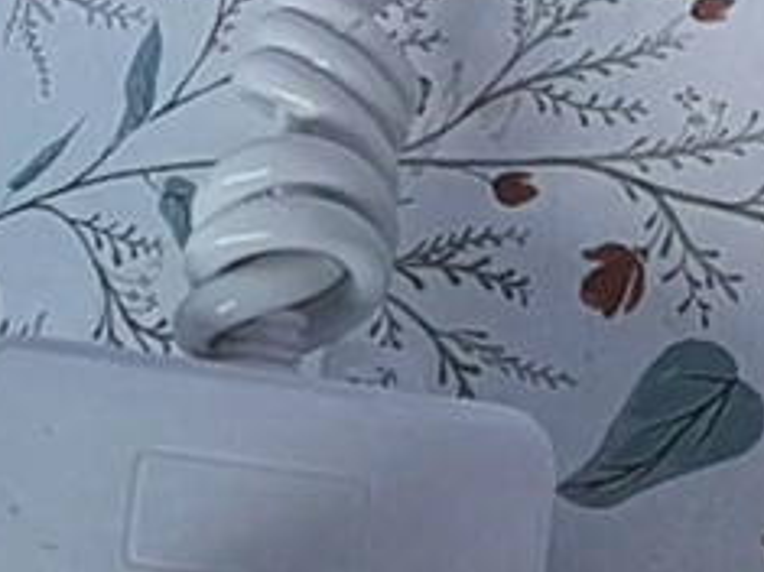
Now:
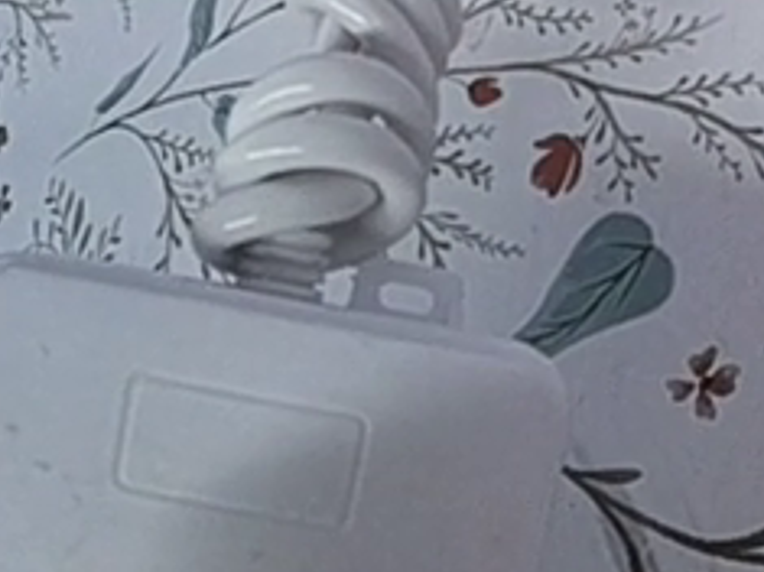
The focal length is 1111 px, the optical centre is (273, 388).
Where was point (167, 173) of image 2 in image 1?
[103, 266]
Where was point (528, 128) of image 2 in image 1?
[573, 235]
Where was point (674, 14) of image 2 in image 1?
[750, 110]
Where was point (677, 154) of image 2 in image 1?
[763, 274]
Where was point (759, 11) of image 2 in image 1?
out of view
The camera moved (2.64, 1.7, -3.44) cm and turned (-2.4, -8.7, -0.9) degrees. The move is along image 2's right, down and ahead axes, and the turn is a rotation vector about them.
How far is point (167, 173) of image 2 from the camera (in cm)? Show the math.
Match in image 1: (103, 266)
Lens distortion: small
With the camera's turn undone = (103, 266) rotated by (2.4, 8.7, 0.9) degrees = (275, 219)
Disparity in x = 275 - 167 = 108 px
Pixels from centre = 275 - 273 = 2 px
Depth = (focal length * move right - pixels from centre * move ahead) / disparity = (1111 * 2.64 - 2 * (-3.44)) / 108 = (2933.04 - (-6.88)) / 108 = 2939.92 / 108 = 27.2 cm
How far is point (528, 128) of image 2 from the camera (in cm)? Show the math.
Match in image 1: (573, 235)
Lens distortion: too large to triangulate
Estimated depth ≈ 19.3 cm
